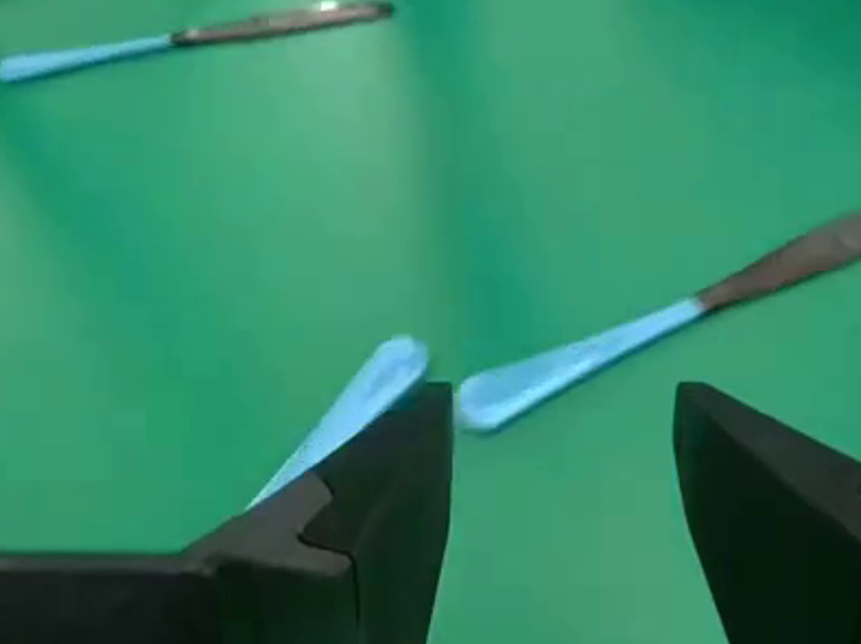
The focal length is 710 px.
[request] After mirroring the image left-to-right, would the light blue handle @ x=508, y=389 sit to the left or right of the blue-handled utensil @ x=324, y=16?
[reply] left
[request] Sweeping your eyes across this photo in one direction, from which side, right or left, should you start so that the blue-handled utensil @ x=324, y=16 is seen before the light blue handle @ x=508, y=389?
[reply] left
